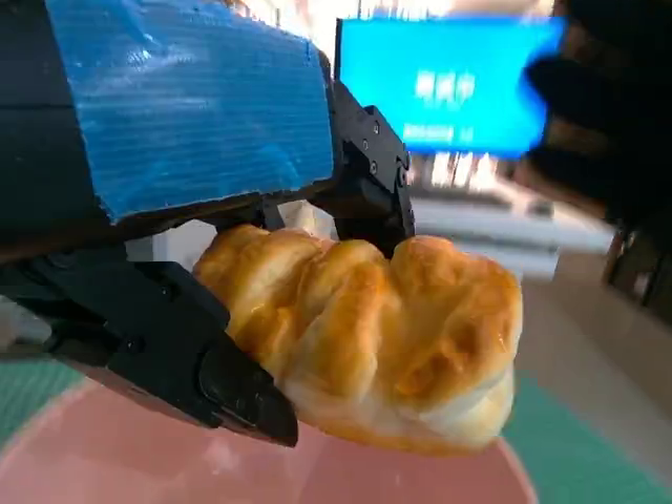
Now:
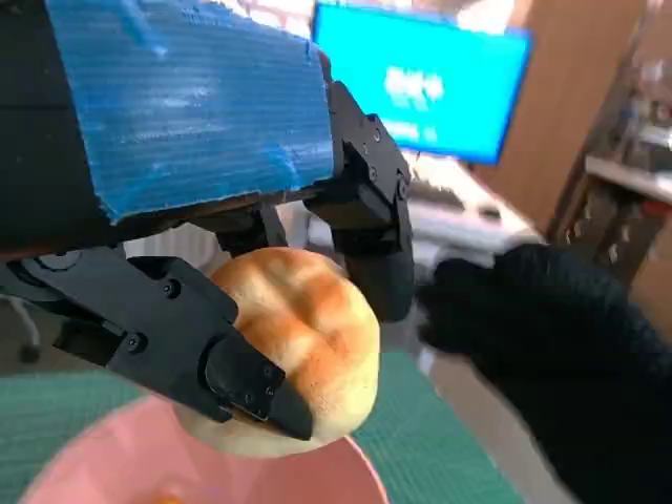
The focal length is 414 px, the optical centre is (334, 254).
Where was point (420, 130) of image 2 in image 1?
[456, 131]
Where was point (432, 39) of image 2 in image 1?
[458, 38]
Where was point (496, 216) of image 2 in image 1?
[548, 213]
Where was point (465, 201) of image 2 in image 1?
[511, 201]
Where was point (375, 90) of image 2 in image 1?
[404, 96]
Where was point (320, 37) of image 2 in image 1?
[345, 50]
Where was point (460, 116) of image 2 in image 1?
[496, 112]
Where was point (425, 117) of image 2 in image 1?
[457, 116]
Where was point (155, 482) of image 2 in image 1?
[191, 450]
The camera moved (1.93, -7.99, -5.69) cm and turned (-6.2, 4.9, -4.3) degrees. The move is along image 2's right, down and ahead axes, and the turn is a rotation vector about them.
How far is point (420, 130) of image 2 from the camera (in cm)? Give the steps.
Match in image 1: (456, 131)
Lens distortion: small
With the camera's turn undone = (456, 131) rotated by (6.2, -4.9, 4.3) degrees = (433, 92)
Shift in y = 92 - 130 = -38 px
Pixels from centre = 92 - 254 = -162 px
Depth = (focal length × move down - pixels from centre × move ahead) / shift = (414 × (-7.99) - (-162) × (-5.69)) / (-38) = (-3307.86 - 921.78) / (-38) = -4229.64 / (-38) = 111.3 cm
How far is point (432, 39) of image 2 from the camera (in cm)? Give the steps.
Match in image 1: (458, 38)
Lens distortion: small
With the camera's turn undone = (458, 38) rotated by (6.2, -4.9, 4.3) degrees = (445, -7)
Shift in y = -7 - 39 = -46 px
Pixels from centre = -7 - 254 = -261 px
Depth = (focal length × move down - pixels from centre × move ahead) / shift = (414 × (-7.99) - (-261) × (-5.69)) / (-46) = (-3307.86 - 1485.09) / (-46) = -4792.95 / (-46) = 104.2 cm
